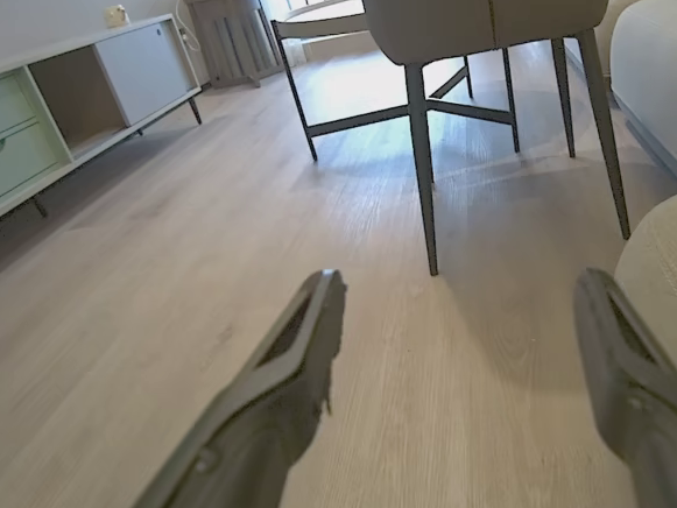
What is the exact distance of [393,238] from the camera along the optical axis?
1270 millimetres

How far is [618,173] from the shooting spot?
0.966 metres

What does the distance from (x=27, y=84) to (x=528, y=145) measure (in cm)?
148.5

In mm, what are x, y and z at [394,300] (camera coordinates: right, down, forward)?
(105, 83, 1069)

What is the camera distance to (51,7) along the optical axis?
2.521m

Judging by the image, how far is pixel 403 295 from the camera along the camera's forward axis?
1.072 metres

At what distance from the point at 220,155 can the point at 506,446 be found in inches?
68.61

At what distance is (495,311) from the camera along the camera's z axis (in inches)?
37.05

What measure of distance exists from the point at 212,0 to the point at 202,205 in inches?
75.72

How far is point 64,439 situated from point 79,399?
102 mm

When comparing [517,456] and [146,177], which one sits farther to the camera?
[146,177]

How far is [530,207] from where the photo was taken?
3.930 ft

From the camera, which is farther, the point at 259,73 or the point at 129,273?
the point at 259,73

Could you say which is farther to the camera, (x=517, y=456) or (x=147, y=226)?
(x=147, y=226)

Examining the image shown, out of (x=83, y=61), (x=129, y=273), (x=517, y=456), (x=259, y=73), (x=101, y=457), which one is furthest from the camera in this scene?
(x=259, y=73)

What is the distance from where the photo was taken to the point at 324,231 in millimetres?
1405

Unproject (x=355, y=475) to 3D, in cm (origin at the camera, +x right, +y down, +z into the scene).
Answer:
(2.7, 27.7, 76.6)

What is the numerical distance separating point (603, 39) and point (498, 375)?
1.159m

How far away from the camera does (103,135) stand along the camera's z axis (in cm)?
218.0

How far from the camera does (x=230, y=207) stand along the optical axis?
5.676ft

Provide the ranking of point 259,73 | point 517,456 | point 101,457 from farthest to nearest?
point 259,73
point 101,457
point 517,456

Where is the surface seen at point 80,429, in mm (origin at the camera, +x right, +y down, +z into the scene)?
(-399, 274, 1046)

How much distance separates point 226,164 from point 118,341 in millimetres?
962
